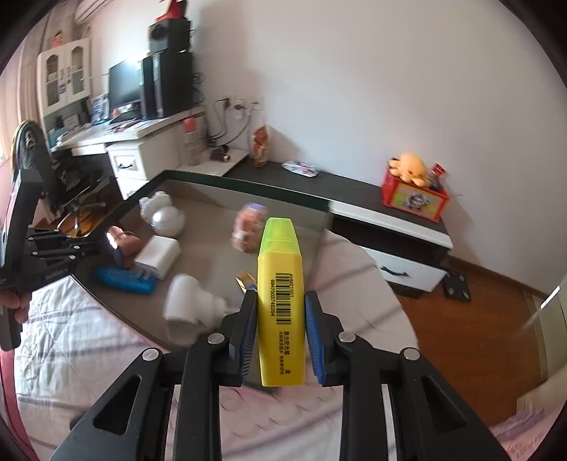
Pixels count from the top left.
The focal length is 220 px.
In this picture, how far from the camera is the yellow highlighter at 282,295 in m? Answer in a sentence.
The yellow highlighter at 282,295 sits about 0.105 m away.
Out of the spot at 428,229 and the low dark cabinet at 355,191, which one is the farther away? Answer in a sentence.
The low dark cabinet at 355,191 is the more distant one.
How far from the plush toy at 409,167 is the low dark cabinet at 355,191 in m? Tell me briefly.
About 0.314 m.
